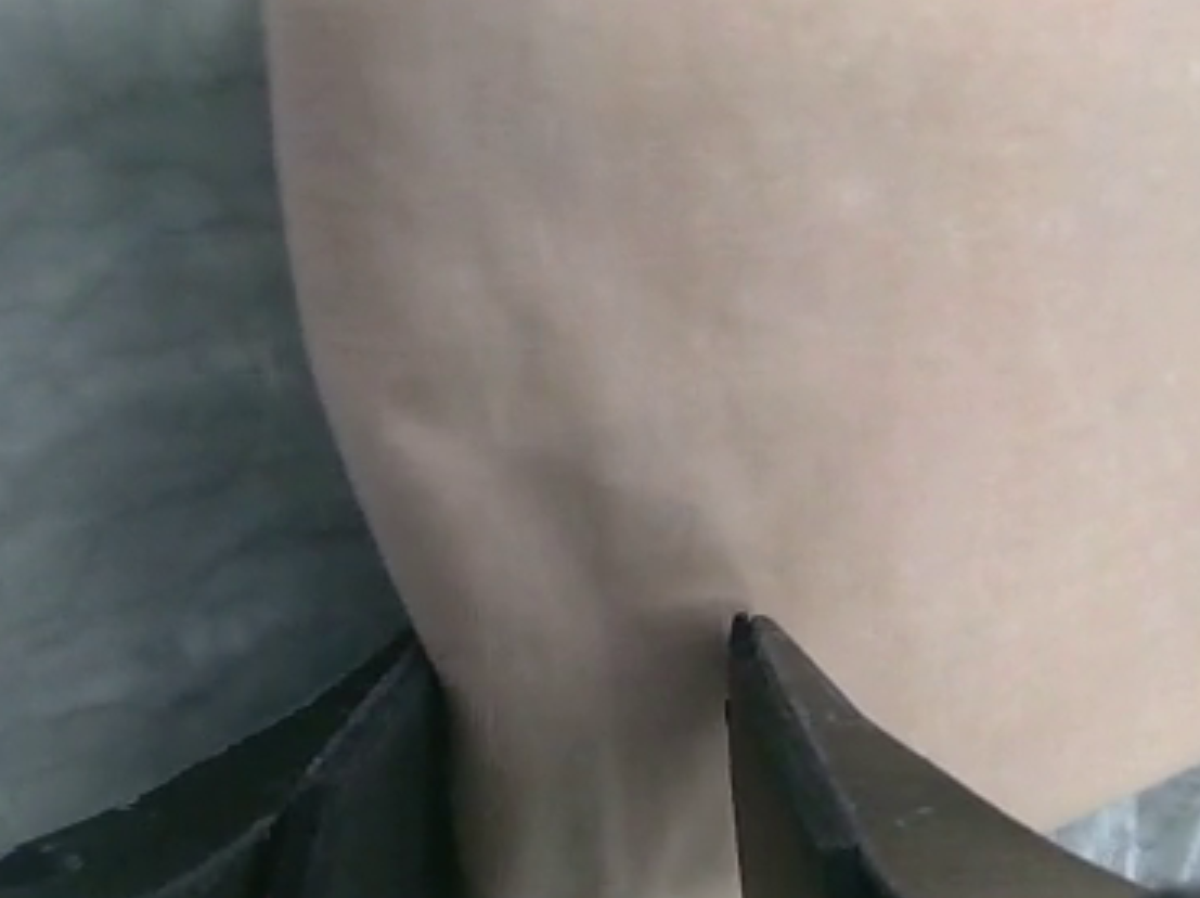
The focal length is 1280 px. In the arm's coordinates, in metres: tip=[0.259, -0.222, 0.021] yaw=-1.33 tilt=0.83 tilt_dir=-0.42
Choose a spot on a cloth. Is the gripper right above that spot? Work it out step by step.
Cloth: pixel (912, 170)
Spot straight below the gripper: (586, 634)
Gap right in the image ≈ 0.047 m
Gap up in the image ≈ 0.053 m
Image right, in the arm's axes = (cos(yaw), sin(yaw)) = (cos(-1.33), sin(-1.33)) = (0.238, -0.971)
Image up, in the arm's axes = (-sin(yaw), cos(yaw)) = (0.971, 0.238)
Move = gap right × image right + gap up × image up = 0.047 × (0.238, -0.971) + 0.053 × (0.971, 0.238) = (0.063, -0.033) m
Target = tip + move = (0.259, -0.222) + (0.063, -0.033) = (0.322, -0.255) m
Length of the move = √(0.063² + (-0.033)²) = 0.071 m
Lined up (within 0.02 m)? 0.071 ≥ 0.02, so no
